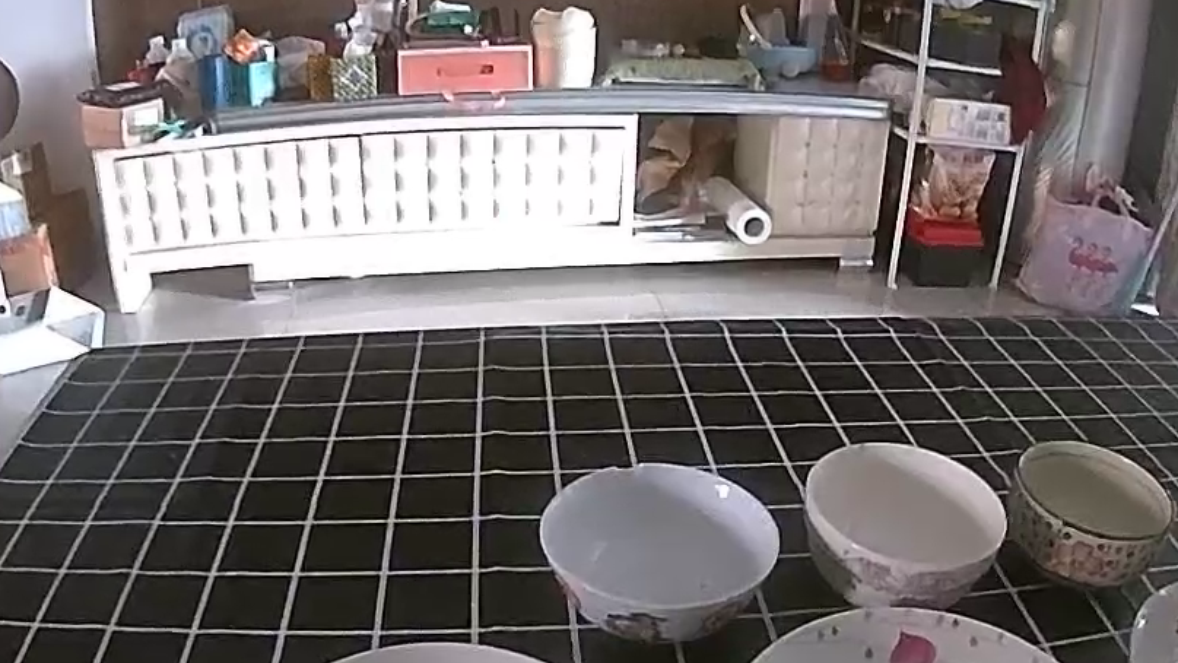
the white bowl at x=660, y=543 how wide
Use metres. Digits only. 0.117
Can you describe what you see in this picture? Several patterned bowls and other pale dishes sit on a black surface with a white grid, with a long white cabinet covered in assorted items and a white shelf rack in the background.
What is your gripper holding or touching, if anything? My gripper isn't in view, so I can't tell whether it is holding or touching anything.
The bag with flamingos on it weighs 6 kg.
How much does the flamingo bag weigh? The flamingo bag weighs 6 kg.
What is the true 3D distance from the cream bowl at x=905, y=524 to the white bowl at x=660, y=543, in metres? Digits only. 0.146
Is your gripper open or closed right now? I can't tell, because no gripper is visible in the picture.
